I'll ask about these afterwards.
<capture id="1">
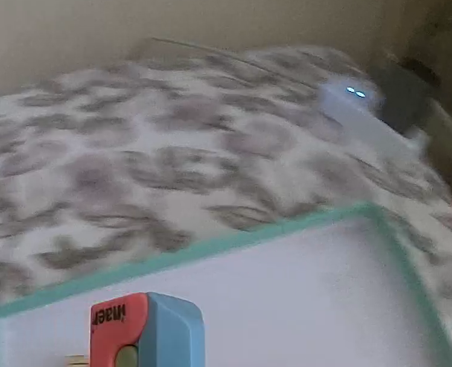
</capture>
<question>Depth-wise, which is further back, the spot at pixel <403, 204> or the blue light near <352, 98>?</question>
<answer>the blue light near <352, 98></answer>
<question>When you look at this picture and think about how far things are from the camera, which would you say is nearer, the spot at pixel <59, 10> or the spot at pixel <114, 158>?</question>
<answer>the spot at pixel <114, 158></answer>
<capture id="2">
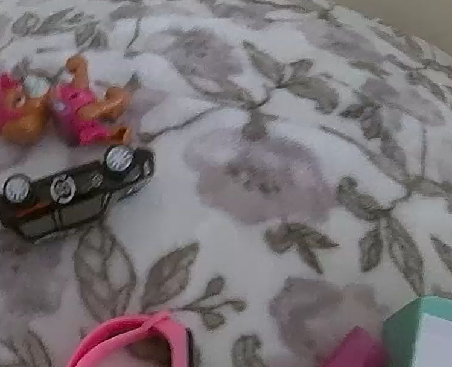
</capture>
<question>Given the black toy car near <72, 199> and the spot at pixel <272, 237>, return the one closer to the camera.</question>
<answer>the black toy car near <72, 199></answer>
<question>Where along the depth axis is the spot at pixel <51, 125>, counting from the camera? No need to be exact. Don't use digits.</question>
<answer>nineteen centimetres</answer>
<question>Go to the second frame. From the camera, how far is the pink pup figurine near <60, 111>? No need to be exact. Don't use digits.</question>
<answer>seventeen centimetres</answer>
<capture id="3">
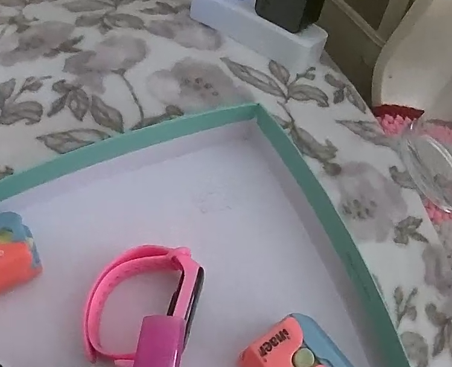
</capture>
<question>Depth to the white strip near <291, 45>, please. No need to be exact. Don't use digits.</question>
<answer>twenty-eight centimetres</answer>
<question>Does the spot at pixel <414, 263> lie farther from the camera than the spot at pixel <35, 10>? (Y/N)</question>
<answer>N</answer>
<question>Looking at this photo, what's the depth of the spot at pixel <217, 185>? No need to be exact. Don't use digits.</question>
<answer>twenty-one centimetres</answer>
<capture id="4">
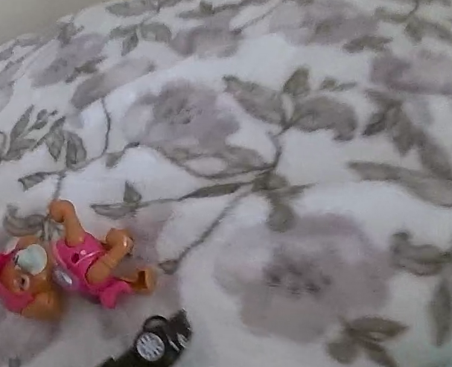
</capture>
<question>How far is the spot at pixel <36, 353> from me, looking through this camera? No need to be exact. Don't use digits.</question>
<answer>sixteen centimetres</answer>
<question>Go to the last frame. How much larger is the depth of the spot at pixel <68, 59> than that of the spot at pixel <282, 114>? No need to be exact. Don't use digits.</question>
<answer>nine centimetres</answer>
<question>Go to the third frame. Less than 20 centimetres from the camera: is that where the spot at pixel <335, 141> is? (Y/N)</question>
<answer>N</answer>
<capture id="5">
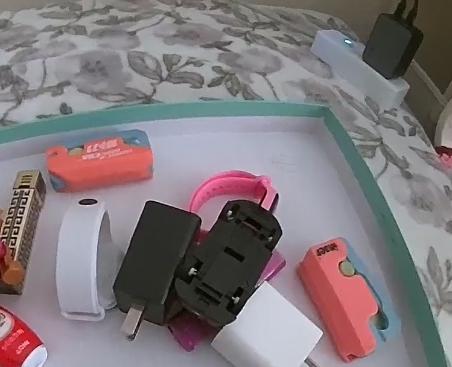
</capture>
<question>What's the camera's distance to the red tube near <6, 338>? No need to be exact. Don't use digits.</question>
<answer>fifteen centimetres</answer>
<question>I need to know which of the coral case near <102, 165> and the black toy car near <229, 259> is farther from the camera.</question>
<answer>the coral case</answer>
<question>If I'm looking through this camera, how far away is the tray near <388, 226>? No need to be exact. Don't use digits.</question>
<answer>twenty-four centimetres</answer>
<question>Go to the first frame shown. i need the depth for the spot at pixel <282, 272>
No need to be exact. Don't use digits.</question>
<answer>twenty-five centimetres</answer>
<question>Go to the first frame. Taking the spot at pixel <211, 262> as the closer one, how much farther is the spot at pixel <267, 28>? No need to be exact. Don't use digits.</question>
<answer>twenty-four centimetres</answer>
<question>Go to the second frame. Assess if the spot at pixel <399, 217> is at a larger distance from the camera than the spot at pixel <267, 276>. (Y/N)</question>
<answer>Y</answer>
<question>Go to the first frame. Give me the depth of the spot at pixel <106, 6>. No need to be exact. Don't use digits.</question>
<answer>forty-one centimetres</answer>
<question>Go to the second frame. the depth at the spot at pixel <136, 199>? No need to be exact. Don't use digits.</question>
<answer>seventeen centimetres</answer>
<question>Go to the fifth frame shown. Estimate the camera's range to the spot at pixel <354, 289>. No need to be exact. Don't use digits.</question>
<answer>twenty centimetres</answer>
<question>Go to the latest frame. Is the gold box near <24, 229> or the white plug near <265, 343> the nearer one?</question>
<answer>the white plug</answer>
